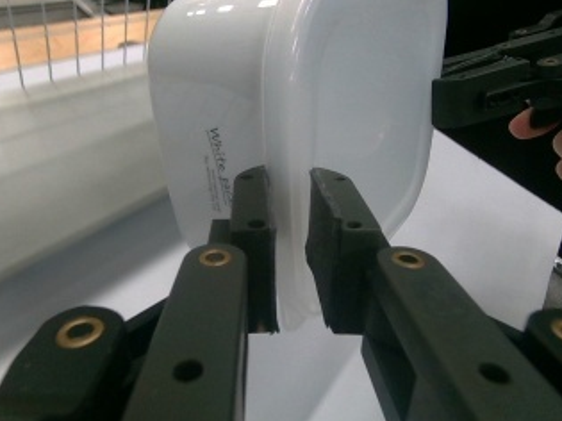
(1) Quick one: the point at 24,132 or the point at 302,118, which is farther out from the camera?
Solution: point at 24,132
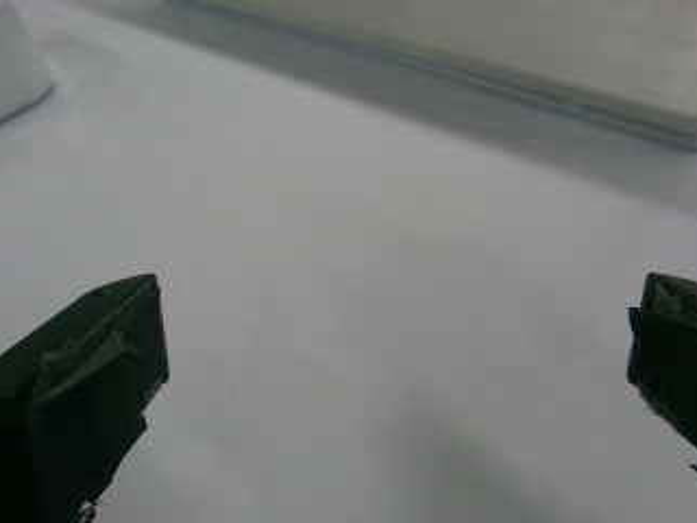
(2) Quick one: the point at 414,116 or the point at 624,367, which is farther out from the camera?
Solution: point at 414,116
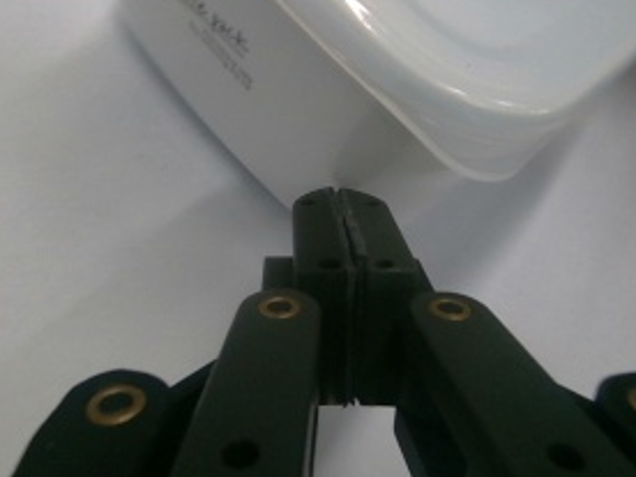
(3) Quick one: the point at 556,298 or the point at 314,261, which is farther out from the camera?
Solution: point at 556,298
